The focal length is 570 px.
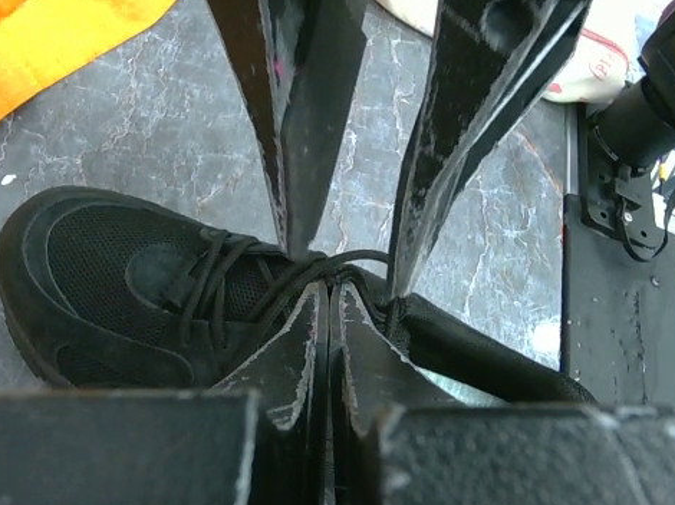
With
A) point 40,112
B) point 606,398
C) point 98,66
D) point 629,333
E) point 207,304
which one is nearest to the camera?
point 207,304

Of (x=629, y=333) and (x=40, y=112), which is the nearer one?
(x=40, y=112)

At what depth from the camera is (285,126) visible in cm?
12.0

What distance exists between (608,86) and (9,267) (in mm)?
475

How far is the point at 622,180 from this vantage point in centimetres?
46.9

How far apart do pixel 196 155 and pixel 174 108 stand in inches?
1.47

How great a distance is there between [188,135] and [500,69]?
28.9 centimetres

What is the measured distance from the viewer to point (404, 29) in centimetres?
47.3

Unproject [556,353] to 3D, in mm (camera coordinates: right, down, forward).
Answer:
(147, 68, 380)

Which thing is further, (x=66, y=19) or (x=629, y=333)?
(x=629, y=333)

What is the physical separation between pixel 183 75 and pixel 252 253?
0.632 ft

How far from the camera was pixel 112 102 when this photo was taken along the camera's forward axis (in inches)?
13.40

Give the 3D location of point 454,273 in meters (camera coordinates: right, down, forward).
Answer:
(0.078, 0.014, 0.378)

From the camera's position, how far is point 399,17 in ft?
1.543

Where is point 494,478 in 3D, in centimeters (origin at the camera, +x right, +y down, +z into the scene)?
(0.9, 1.3, 3.2)

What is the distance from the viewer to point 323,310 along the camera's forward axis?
0.124 m

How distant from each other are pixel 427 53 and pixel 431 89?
0.401 meters

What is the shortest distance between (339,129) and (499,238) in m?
0.281

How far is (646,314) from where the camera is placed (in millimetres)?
423

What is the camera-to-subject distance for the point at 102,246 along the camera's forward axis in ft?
0.756

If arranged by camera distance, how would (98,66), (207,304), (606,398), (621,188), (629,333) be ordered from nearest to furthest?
1. (207,304)
2. (98,66)
3. (606,398)
4. (629,333)
5. (621,188)

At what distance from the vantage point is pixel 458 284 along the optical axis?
37.6cm

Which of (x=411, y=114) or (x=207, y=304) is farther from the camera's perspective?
(x=411, y=114)
